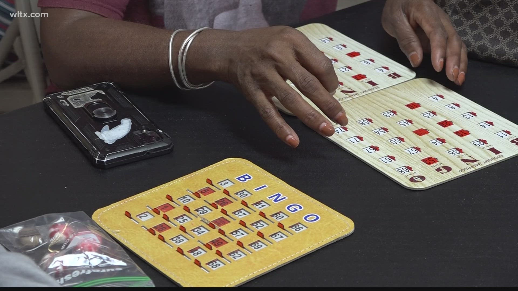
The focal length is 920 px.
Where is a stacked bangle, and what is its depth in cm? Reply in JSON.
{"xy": [182, 61], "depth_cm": 103.9}
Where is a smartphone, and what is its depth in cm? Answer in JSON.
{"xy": [107, 125], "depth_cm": 96.1}
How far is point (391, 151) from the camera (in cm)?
96.2
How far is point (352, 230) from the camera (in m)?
0.856
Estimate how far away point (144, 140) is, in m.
0.949
